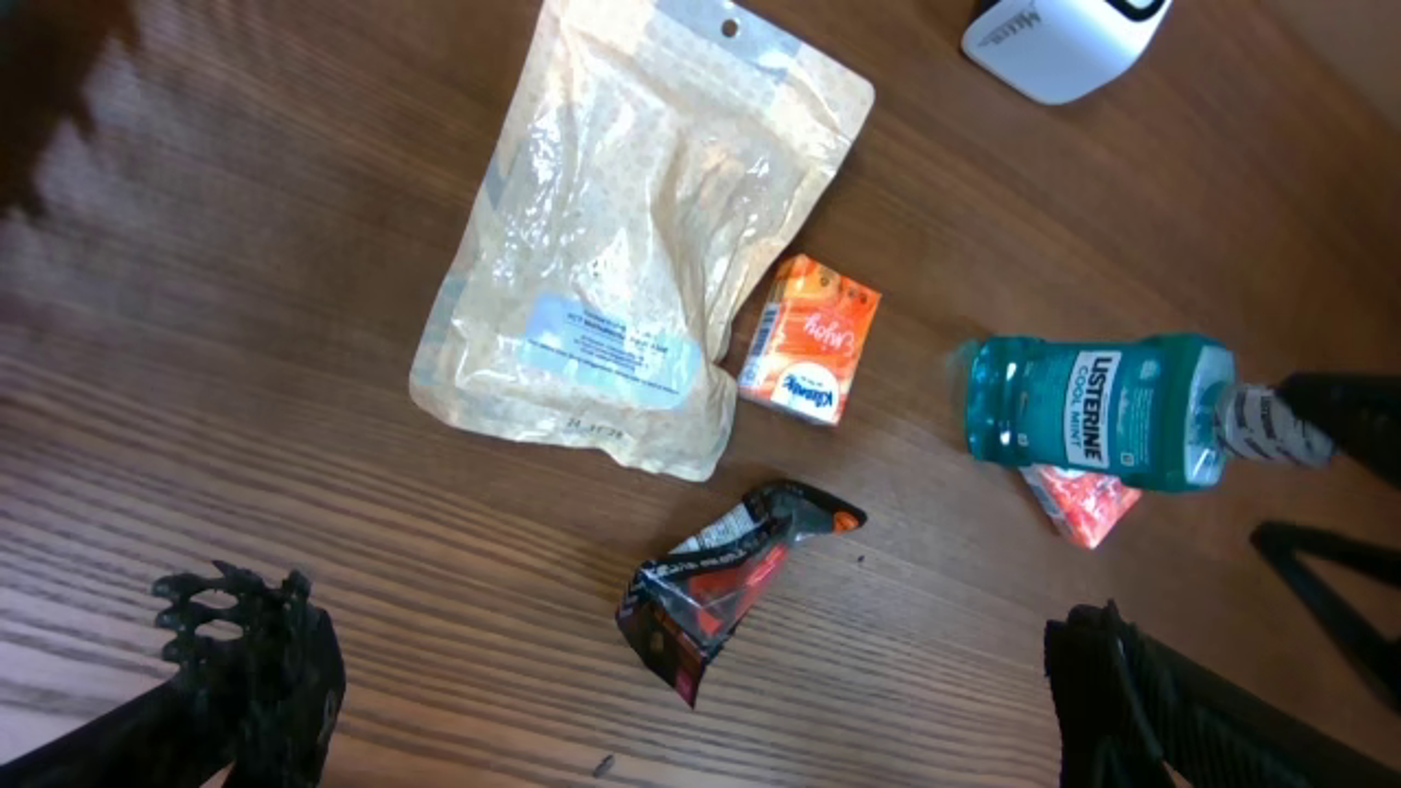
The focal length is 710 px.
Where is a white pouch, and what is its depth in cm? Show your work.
Location: (684, 119)
Opposite edges: (486, 175), (761, 276)
Apparent size = √((761 - 486)² + (276 - 175)²) = 293 px
Physical size ≈ 13.4 cm
Distance = focal length × physical size / apparent size = 710 × 13.4 / 293 = 32.5 cm
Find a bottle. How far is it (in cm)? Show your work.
Location: (1135, 412)
Opposite edges: (1149, 340), (1149, 489)
Apparent size = 489 - 340 = 149 px
Physical size ≈ 7.1 cm
Distance = focal length × physical size / apparent size = 710 × 7.1 / 149 = 33.8 cm
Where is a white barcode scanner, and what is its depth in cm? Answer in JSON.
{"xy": [1058, 44], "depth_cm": 38.7}
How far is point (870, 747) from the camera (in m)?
0.415
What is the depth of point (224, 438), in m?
0.286
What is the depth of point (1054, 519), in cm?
44.9
